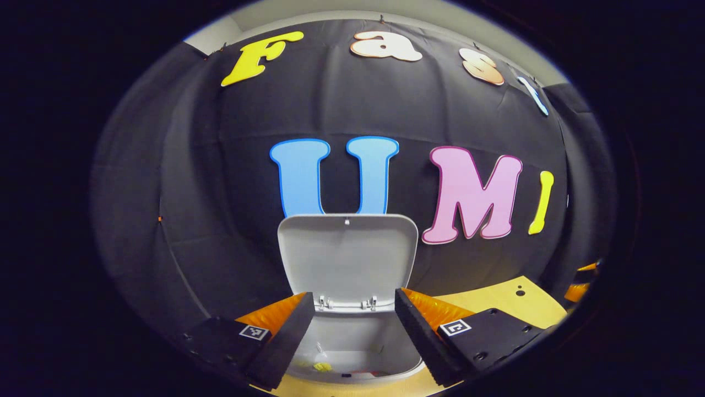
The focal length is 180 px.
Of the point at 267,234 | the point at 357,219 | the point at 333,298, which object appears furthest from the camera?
the point at 267,234

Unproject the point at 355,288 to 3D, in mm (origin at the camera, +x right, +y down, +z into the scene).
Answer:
(5, 164, 268)

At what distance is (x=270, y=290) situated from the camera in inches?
22.51

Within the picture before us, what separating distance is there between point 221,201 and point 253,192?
5.69 inches

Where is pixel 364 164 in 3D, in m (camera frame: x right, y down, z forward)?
(0.029, -0.108, 0.424)

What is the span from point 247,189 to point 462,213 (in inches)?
25.00

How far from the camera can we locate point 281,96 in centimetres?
37.8

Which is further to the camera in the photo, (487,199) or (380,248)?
(487,199)

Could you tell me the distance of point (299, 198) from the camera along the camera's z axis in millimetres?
449

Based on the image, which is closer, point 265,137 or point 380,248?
point 380,248

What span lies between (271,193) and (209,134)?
1.125 ft

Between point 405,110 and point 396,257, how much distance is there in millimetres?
397

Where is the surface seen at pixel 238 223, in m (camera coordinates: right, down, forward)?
(-0.368, 0.074, 0.483)

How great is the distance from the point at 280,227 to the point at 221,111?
1.738 feet

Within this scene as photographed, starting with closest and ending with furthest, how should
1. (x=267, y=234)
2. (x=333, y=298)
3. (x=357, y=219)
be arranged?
(x=357, y=219) < (x=333, y=298) < (x=267, y=234)

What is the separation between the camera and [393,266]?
0.822 feet

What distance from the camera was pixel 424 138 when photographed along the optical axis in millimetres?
401

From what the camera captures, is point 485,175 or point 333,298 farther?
point 485,175

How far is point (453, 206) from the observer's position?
439 millimetres

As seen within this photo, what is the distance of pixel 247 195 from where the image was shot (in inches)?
17.90

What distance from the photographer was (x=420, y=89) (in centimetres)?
36.3

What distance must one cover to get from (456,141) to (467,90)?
0.728ft

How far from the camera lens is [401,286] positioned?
0.866 ft
